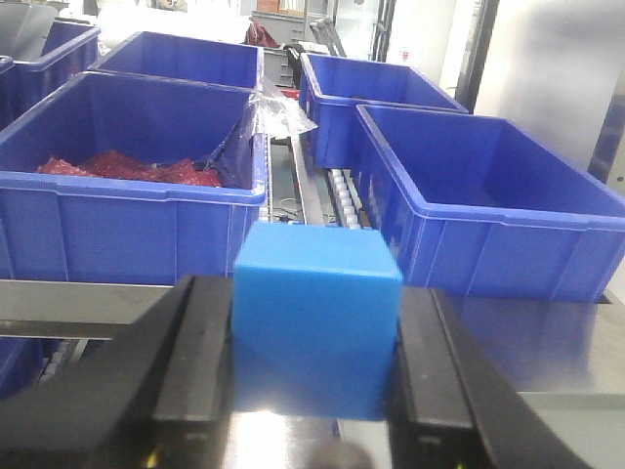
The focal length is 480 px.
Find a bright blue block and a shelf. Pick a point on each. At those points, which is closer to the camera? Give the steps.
Bright blue block: at (314, 322), depth ≈ 9.6 cm
Shelf: at (68, 305), depth ≈ 61.4 cm
Compare the depths: 9.6 < 61.4
Answer: bright blue block
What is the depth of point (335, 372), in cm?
10.2
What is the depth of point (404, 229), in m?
0.680
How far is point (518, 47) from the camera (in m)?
1.291
